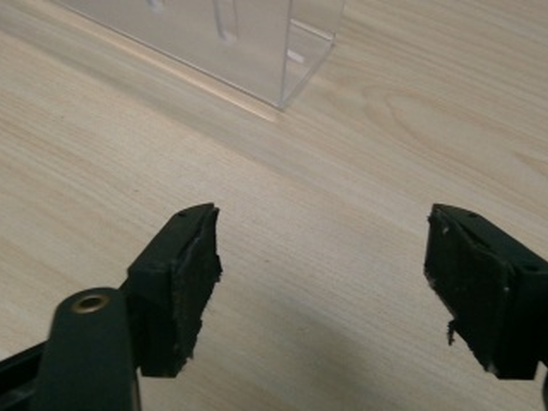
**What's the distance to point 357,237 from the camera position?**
153 millimeters

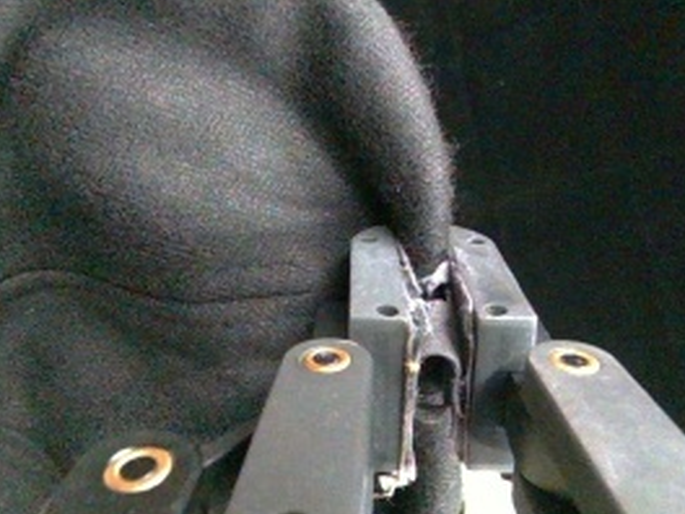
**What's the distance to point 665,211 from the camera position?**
1079 millimeters

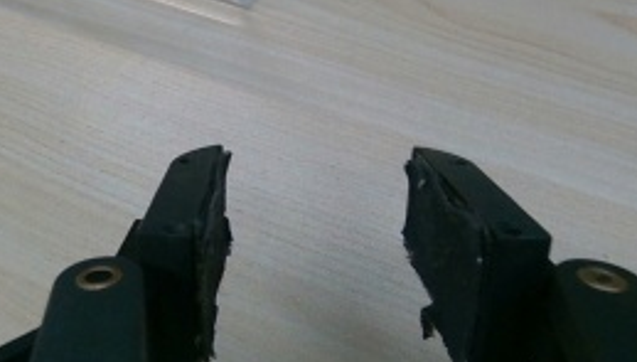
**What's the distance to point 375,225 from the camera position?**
148 millimeters

